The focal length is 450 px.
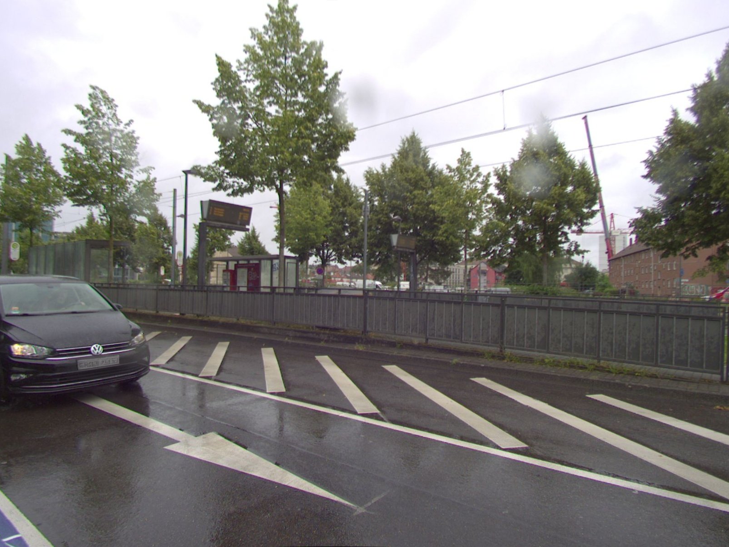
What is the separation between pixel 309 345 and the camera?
369 inches

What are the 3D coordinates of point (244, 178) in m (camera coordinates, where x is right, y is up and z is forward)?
(-3.24, 2.49, 12.13)

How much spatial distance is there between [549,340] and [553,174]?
2351 cm

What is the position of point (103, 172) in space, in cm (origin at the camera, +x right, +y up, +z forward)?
(-977, 365, 1640)

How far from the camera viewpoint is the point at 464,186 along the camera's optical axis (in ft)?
67.1

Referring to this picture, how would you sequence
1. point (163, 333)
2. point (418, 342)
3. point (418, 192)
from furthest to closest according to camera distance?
point (418, 192)
point (163, 333)
point (418, 342)

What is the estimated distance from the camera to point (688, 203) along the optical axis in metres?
28.7

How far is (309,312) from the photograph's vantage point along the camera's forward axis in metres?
10.4

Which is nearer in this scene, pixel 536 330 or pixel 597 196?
pixel 536 330

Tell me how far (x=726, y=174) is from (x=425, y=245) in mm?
19531

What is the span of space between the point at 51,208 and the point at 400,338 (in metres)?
23.7

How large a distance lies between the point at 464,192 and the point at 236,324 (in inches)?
478

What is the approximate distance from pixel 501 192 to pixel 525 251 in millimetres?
4676

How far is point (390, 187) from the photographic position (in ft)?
117

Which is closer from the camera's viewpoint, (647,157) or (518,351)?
(518,351)

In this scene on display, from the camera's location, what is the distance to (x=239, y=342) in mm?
10697

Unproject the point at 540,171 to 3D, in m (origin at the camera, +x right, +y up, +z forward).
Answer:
(10.74, 6.13, 28.71)

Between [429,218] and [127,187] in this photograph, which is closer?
[127,187]

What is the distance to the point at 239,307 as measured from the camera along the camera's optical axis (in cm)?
1190

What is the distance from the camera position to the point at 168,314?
572 inches

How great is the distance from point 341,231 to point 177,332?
89.5 ft

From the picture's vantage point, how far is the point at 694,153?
24550 mm

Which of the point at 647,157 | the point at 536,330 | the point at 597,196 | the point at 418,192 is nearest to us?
the point at 536,330
